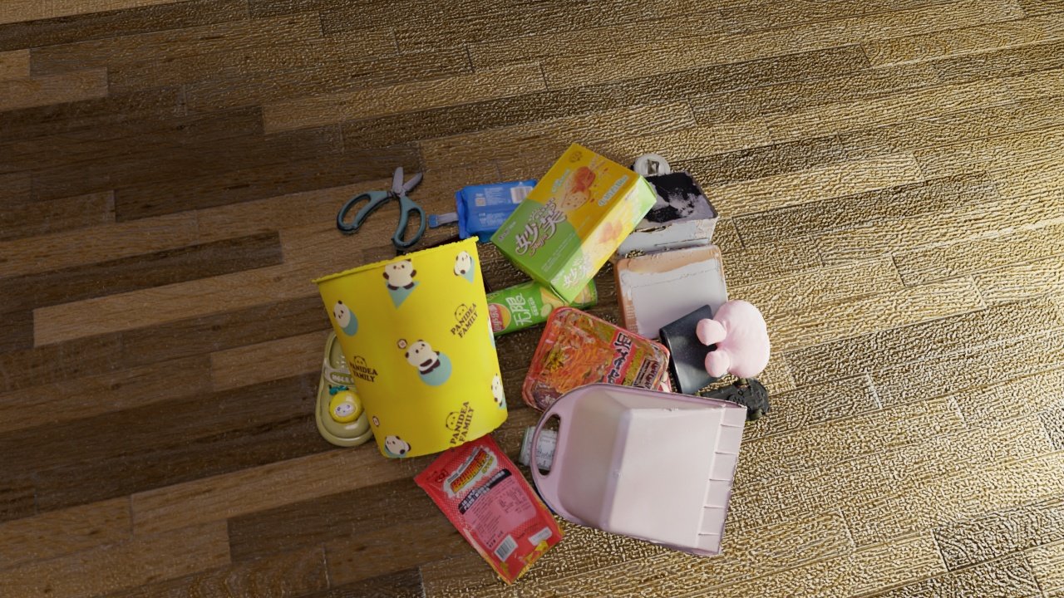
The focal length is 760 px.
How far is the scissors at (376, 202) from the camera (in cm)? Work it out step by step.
Edges: (336, 220), (428, 220)
Real size across the line of sight ≈ 15.1 cm
Apparent size = 428 − 336 = 92 px
Depth = focal length × real size / apparent size = 760 × 15.1 / 92 = 124.7 cm
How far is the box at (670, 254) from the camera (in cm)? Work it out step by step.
Edges: (657, 174), (657, 337)
Real size across the line of sight ≈ 25.9 cm
Apparent size = 337 − 174 = 163 px
Depth = focal length × real size / apparent size = 760 × 25.9 / 163 = 120.8 cm
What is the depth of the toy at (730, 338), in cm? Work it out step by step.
Edges: (737, 299), (737, 377)
Real size across the line of sight ≈ 11.8 cm
Apparent size = 377 − 299 = 78 px
Depth = focal length × real size / apparent size = 760 × 11.8 / 78 = 115.0 cm
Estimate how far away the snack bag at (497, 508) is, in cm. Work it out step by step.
Edges: (445, 450), (539, 558)
Real size across the line of sight ≈ 20.2 cm
Apparent size = √((539 − 445)² + (558 − 450)²) = 143 px
Depth = focal length × real size / apparent size = 760 × 20.2 / 143 = 107.4 cm
